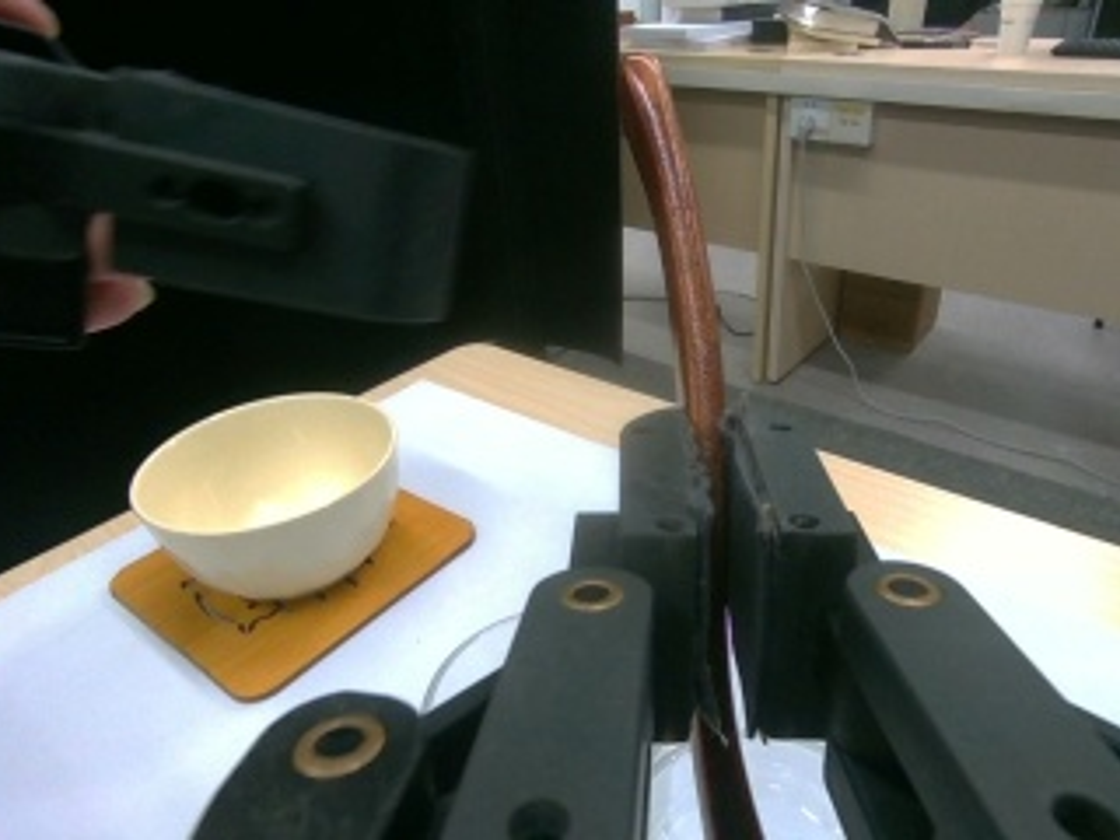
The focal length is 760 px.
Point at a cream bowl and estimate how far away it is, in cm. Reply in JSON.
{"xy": [264, 495], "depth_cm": 41.9}
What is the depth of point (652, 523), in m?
0.074
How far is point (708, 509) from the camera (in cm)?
7.8
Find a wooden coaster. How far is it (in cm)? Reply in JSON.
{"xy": [253, 642], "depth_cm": 35.2}
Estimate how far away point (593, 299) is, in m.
1.601
